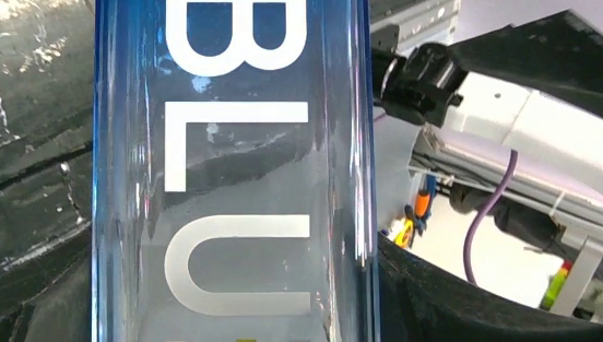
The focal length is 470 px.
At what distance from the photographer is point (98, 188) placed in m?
0.091

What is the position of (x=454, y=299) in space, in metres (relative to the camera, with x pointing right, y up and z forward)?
(0.024, -0.021, 0.079)

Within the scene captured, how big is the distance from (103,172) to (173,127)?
0.017 meters

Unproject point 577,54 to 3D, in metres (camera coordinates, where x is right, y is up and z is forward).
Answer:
(0.129, 0.055, 0.236)

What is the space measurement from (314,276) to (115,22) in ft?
0.214

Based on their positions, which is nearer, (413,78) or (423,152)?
(413,78)

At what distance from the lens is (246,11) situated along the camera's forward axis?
0.096 m

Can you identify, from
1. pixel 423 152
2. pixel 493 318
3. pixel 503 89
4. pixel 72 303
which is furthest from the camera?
pixel 423 152

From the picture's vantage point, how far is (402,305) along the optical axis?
90 millimetres

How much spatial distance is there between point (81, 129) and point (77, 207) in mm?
68

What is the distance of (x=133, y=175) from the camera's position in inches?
3.58

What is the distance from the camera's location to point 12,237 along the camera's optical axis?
13.52 inches

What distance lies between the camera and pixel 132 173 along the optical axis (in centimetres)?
9.1

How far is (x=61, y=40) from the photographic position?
0.313 meters

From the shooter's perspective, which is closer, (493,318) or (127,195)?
(493,318)

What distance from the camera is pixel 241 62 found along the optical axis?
0.095m

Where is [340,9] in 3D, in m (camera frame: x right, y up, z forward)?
(0.008, 0.034, 0.100)

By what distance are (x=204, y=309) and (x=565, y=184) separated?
835mm

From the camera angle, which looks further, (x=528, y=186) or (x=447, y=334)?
(x=528, y=186)

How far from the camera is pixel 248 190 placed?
0.309ft

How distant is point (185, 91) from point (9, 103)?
0.902ft

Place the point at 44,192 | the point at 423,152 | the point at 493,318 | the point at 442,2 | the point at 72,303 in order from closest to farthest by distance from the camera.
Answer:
1. the point at 493,318
2. the point at 72,303
3. the point at 44,192
4. the point at 442,2
5. the point at 423,152
